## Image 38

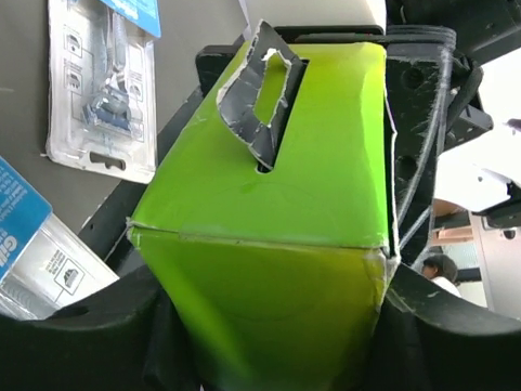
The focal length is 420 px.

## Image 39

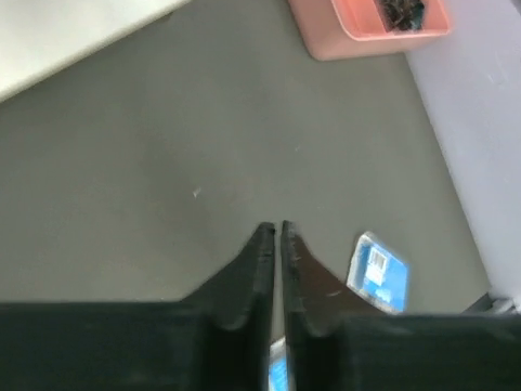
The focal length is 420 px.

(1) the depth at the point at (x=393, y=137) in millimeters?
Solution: 702 mm
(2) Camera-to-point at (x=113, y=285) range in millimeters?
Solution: 405 mm
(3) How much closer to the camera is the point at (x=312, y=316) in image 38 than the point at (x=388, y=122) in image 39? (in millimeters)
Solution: 619 mm
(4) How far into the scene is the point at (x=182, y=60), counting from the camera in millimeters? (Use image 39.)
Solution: 505 mm
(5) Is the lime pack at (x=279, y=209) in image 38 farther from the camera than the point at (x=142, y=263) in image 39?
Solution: nope
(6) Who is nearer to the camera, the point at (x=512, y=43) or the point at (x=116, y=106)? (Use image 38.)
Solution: the point at (x=512, y=43)
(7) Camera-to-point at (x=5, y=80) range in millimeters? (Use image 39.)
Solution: 333 mm
